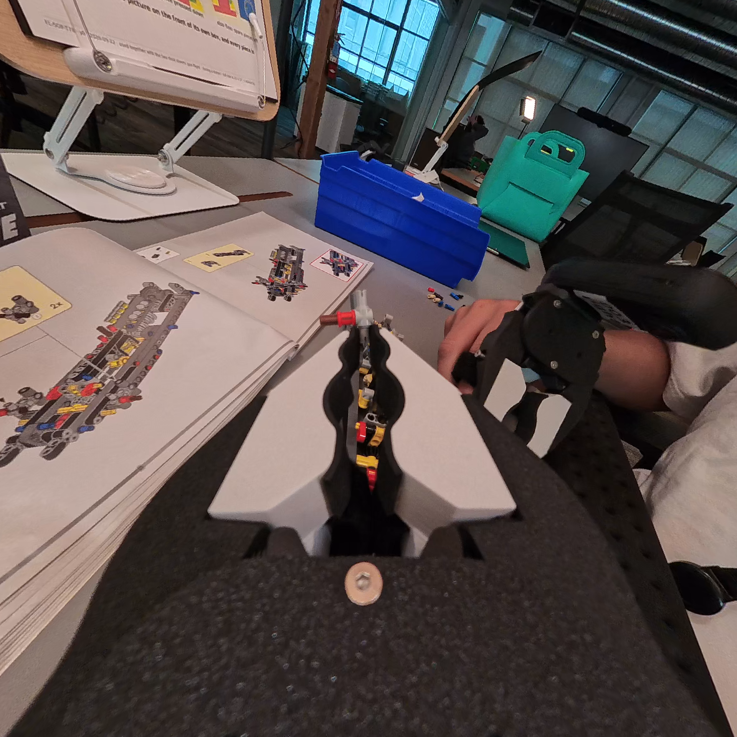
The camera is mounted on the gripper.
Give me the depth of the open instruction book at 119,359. 0.206 m
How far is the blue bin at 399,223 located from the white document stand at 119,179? 0.373 m
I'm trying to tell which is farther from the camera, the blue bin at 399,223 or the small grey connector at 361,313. The blue bin
